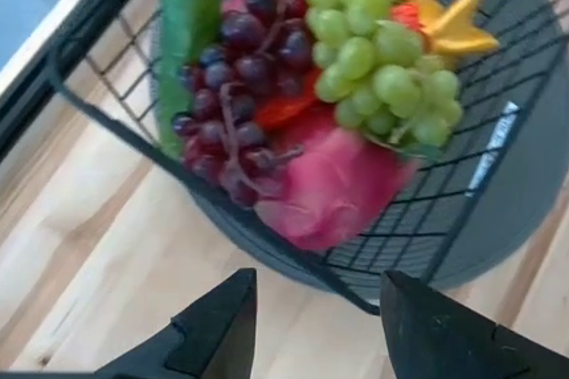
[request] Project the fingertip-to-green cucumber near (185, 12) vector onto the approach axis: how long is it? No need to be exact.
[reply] 163 millimeters
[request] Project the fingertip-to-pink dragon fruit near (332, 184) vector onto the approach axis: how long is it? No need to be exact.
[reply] 150 millimeters
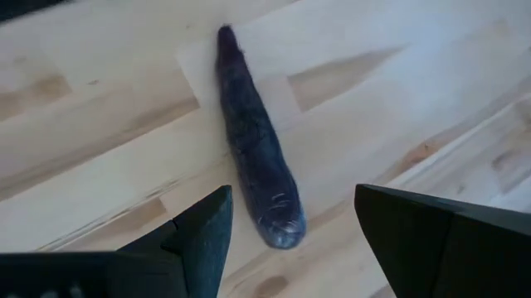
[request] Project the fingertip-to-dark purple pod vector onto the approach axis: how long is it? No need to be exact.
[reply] 74 millimeters
